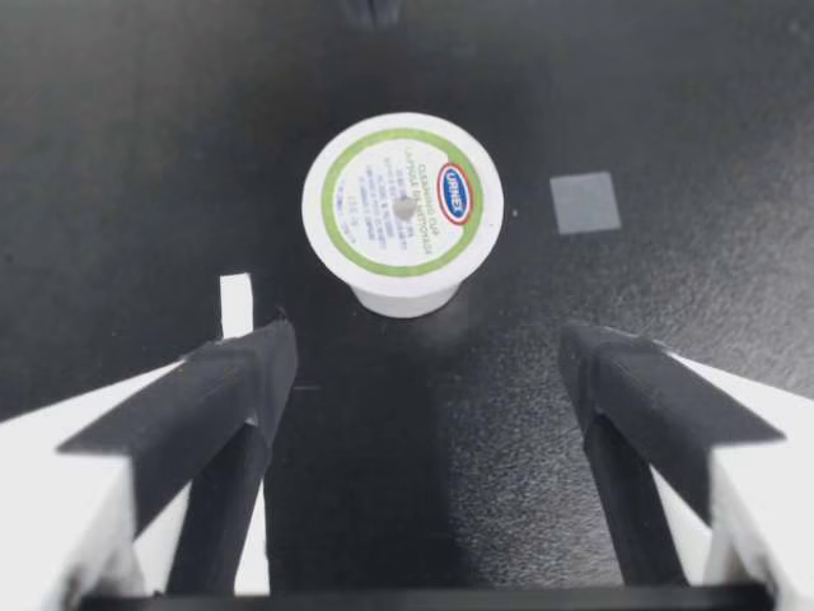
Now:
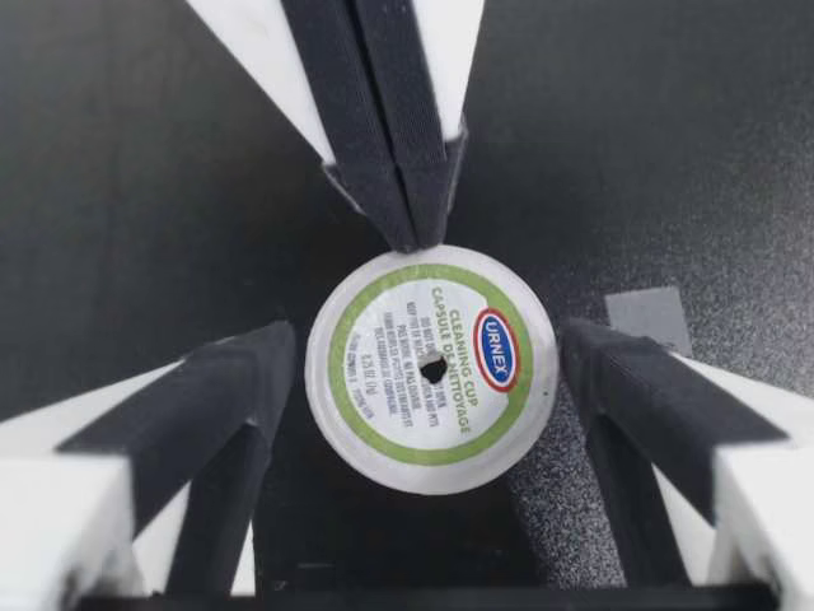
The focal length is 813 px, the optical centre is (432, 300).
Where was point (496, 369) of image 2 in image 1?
[454, 209]
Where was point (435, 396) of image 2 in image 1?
[405, 229]
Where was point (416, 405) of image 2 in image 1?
[390, 235]
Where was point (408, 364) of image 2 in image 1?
[384, 205]
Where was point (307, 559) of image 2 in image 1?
[298, 382]
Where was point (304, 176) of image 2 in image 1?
[301, 77]
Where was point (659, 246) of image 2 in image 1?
[596, 138]
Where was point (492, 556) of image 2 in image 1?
[451, 381]
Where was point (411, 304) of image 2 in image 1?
[387, 159]
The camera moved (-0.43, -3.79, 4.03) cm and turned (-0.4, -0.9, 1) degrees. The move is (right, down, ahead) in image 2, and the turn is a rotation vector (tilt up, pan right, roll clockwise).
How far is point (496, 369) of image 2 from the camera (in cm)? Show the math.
In image 1: (454, 209)
Lens distortion: small
Without the rotation = (454, 209) rotated by (0.4, 0.9, -1) degrees = (465, 203)
Shift in y = 203 - 369 = -166 px
Pixels from centre = 203 - 300 = -97 px
Depth = (focal length × move down - pixels from centre × move ahead) / shift = (813 × (-3.79) - (-97) × 4.03) / (-166) = (-3081.27 - (-390.91)) / (-166) = -2690.36 / (-166) = 16.2 cm
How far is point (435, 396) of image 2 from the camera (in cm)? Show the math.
In image 1: (405, 229)
Lens distortion: small
Without the rotation = (405, 229) rotated by (0.4, 0.9, -1) degrees = (416, 224)
Shift in y = 224 - 396 = -172 px
Pixels from centre = 224 - 300 = -76 px
Depth = (focal length × move down - pixels from centre × move ahead) / shift = (813 × (-3.79) - (-76) × 4.03) / (-172) = (-3081.27 - (-306.28)) / (-172) = -2774.99 / (-172) = 16.1 cm
